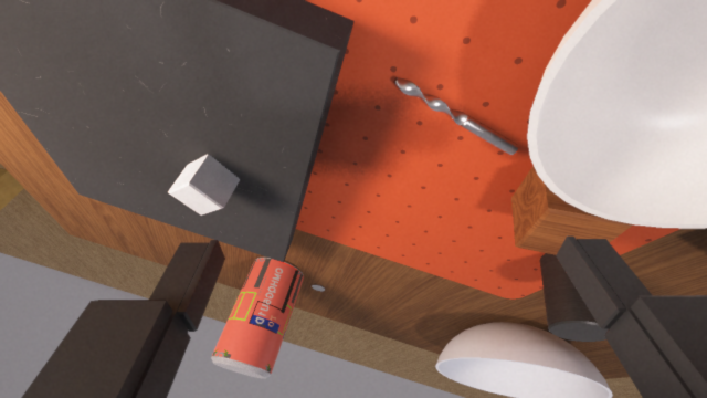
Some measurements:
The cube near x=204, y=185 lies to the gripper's left.
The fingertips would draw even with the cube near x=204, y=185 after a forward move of 3.6in.
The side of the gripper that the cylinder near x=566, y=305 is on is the right.
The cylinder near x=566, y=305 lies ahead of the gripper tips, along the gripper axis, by 2.3in.
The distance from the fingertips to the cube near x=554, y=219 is 4.5in.
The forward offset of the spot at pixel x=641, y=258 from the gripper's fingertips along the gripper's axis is 3.5in.
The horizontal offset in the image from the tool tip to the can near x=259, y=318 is 4.5in left.
